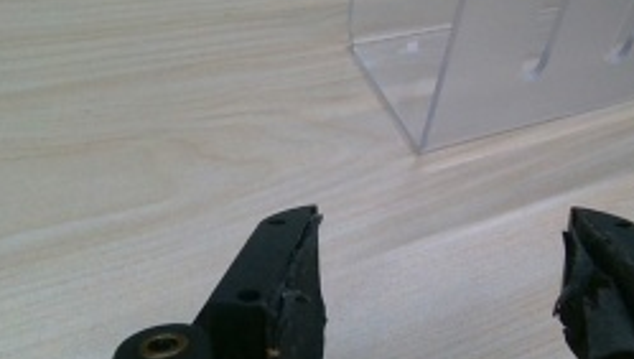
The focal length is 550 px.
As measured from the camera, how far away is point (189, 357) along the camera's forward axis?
2.70 inches

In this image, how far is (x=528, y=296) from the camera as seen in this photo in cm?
16.1

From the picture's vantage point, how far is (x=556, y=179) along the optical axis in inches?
7.61

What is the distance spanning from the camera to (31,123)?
19.9 centimetres

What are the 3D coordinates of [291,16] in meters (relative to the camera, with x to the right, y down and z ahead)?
(-0.010, -0.069, 0.246)

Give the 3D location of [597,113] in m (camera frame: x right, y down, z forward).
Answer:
(0.116, -0.028, 0.218)

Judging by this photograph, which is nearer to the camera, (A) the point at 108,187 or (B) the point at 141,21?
(A) the point at 108,187

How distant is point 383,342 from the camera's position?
15.1 cm

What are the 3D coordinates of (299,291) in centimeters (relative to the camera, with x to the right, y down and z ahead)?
(-0.2, 1.7, 8.5)

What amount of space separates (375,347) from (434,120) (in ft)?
0.256

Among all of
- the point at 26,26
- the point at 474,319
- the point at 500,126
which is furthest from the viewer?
the point at 26,26

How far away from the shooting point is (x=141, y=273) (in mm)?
163

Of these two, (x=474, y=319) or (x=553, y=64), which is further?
(x=553, y=64)

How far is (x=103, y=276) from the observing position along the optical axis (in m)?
0.162

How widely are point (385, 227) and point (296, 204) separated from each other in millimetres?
30

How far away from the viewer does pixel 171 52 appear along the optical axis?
0.743 feet

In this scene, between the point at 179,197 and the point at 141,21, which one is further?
the point at 141,21

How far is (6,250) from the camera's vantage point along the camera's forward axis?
16.7 centimetres

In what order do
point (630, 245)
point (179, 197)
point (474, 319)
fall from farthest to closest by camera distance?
point (179, 197)
point (474, 319)
point (630, 245)

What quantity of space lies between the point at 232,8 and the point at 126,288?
5.32 inches

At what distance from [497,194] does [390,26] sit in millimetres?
87

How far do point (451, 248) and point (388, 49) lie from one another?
9.8 centimetres

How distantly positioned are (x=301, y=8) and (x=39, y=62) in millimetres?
103
